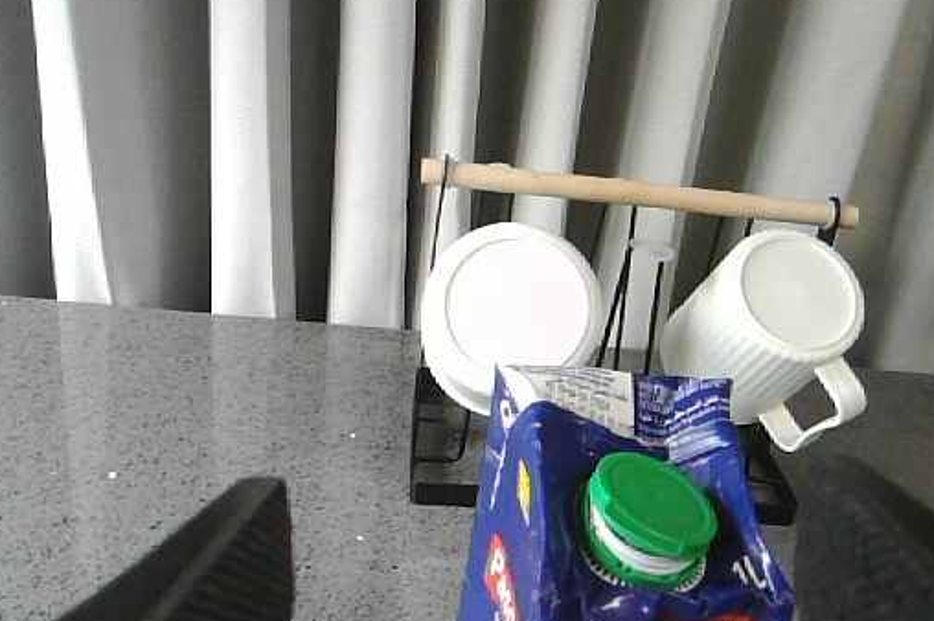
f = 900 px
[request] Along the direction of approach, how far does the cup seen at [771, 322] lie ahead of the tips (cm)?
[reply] 31.8
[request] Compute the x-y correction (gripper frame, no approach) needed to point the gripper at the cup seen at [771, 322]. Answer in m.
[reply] 0.109 right / 0.094 down
